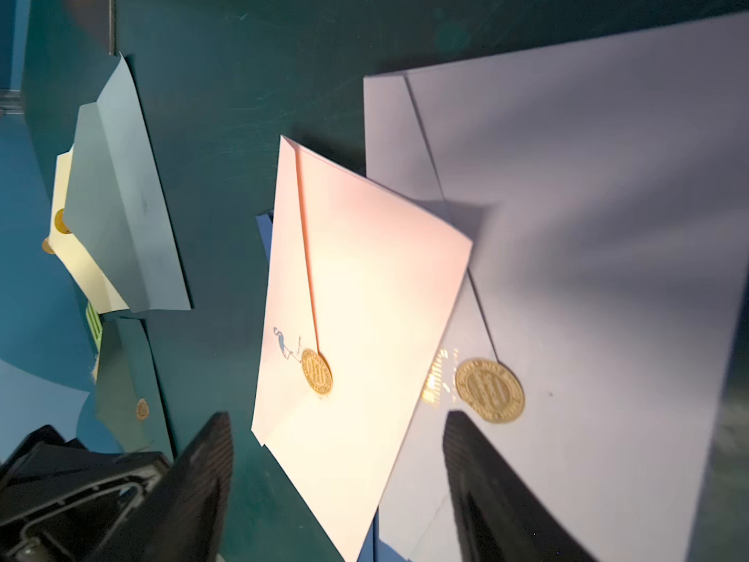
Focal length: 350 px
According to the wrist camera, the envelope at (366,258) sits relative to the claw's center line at 0.3 cm up.
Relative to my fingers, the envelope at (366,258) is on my right.
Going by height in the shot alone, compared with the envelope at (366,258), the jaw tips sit lower.
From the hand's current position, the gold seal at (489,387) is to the right.
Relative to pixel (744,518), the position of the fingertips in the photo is higher.
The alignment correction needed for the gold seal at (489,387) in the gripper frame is 6.1 cm right and 2.4 cm down.
